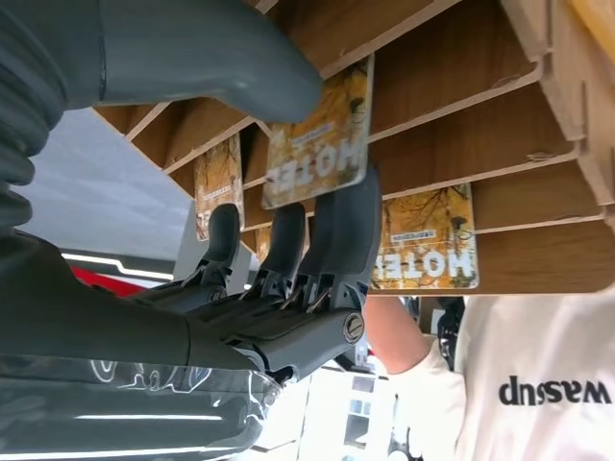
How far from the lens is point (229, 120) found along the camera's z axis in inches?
7.05

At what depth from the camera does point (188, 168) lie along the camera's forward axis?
24.3 centimetres

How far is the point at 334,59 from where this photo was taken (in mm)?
124

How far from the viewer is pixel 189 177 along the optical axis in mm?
244

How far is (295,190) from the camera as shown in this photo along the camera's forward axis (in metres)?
0.143

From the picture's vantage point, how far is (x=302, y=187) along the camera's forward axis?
0.462 ft

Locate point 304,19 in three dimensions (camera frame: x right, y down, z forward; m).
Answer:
(-0.001, -0.073, 0.144)

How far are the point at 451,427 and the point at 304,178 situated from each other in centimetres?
75.7

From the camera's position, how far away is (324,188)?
133 millimetres

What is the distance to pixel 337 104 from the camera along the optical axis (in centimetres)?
13.1

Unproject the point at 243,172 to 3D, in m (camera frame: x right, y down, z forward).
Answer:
(-0.031, -0.029, 0.207)

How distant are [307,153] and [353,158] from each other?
2.2cm

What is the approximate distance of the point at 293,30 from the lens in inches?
5.82

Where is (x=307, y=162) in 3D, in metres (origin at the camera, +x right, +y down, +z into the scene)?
(0.000, -0.023, 0.140)
